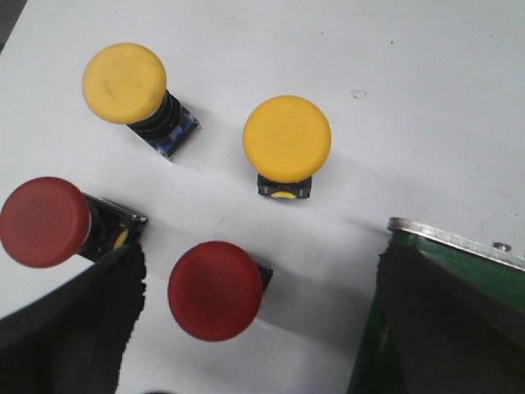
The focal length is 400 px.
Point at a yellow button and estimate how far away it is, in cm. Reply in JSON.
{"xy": [125, 77], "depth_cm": 18.1}
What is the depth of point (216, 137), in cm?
25.2
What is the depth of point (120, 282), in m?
0.11
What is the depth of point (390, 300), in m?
0.12
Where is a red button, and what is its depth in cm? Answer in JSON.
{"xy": [216, 285], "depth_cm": 16.2}
